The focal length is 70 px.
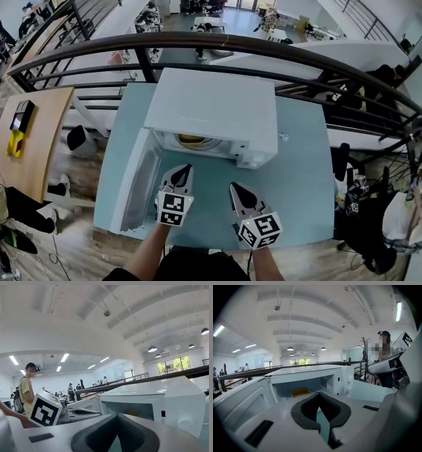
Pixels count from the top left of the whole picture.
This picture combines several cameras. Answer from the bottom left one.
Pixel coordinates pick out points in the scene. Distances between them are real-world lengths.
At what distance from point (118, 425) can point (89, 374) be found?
5.918 meters

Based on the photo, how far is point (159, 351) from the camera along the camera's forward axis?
15.626ft

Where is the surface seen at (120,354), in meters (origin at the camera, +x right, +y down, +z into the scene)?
(0.856, -0.767, 3.923)

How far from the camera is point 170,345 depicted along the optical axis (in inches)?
159.53

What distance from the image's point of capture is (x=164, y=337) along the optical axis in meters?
4.099

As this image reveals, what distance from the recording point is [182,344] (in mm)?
3446

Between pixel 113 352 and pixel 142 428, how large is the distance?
3.691 meters

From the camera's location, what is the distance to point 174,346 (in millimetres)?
3854

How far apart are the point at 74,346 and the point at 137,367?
15.245ft

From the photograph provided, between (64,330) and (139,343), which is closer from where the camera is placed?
(64,330)

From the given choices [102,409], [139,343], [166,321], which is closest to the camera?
[102,409]

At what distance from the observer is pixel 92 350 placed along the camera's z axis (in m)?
2.798

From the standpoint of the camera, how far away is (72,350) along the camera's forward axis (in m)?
2.253

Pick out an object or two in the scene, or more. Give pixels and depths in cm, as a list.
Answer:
- microwave (174,398): 10.6 cm

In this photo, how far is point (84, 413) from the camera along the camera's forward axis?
21.1 centimetres

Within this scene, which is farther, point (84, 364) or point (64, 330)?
point (84, 364)

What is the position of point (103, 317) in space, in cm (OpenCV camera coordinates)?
(-11.3, -229.8, 300.1)

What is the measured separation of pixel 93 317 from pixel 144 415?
3.586 m
